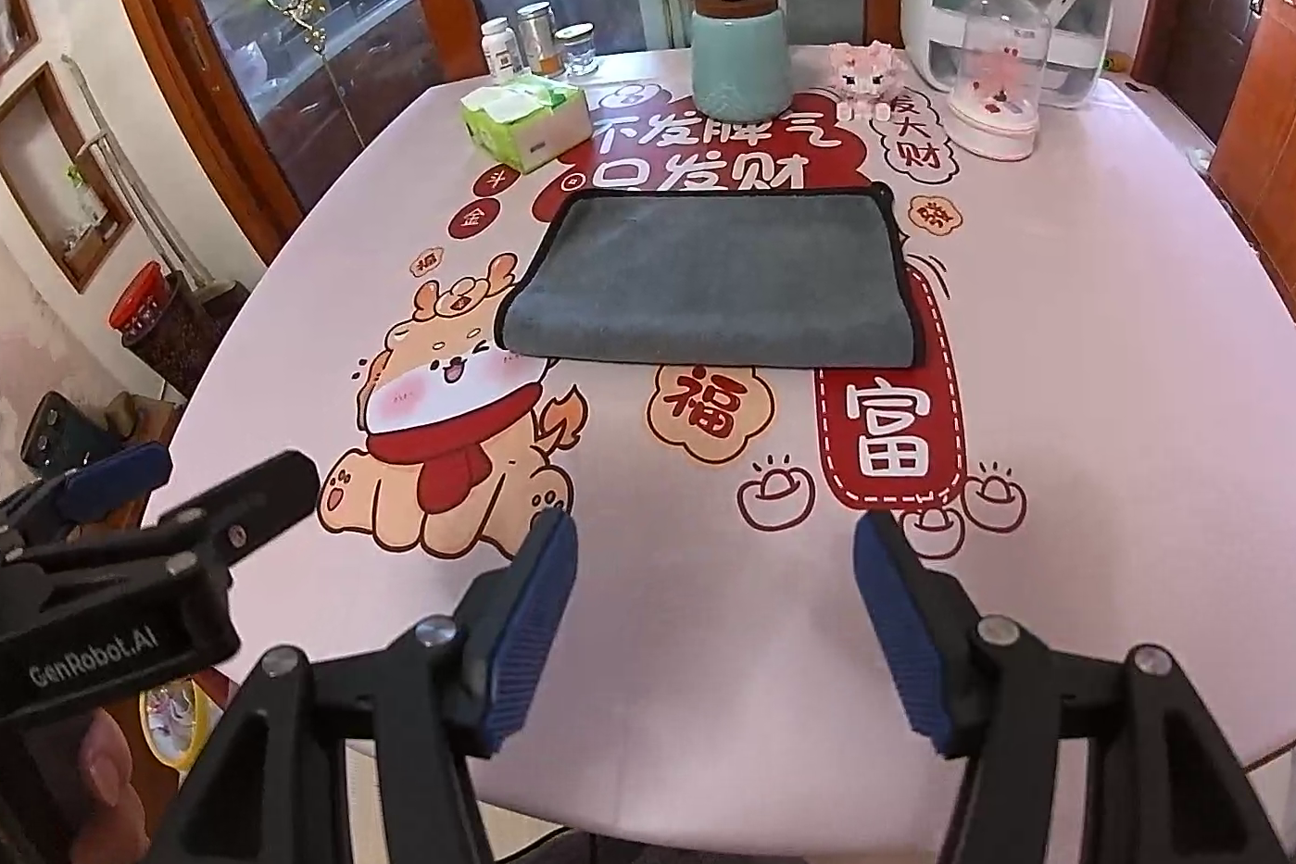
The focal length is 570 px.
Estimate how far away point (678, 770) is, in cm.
23.4
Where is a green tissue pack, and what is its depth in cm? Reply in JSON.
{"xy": [529, 119], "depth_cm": 52.6}
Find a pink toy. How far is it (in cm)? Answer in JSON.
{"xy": [869, 73], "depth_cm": 52.9}
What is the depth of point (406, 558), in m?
0.314
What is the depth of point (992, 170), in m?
0.501
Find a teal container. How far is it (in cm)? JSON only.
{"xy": [740, 48], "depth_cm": 50.6}
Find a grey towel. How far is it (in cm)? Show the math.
Position in the image: (632, 279)
Opposite edges: (524, 277), (906, 277)
Size in pixels = 906 - 524 = 382 px
Actual size ~ 29.5 cm
Distance from the camera = focal length * actual size / size in pixels = 570 * 29.5 / 382 = 44.0 cm
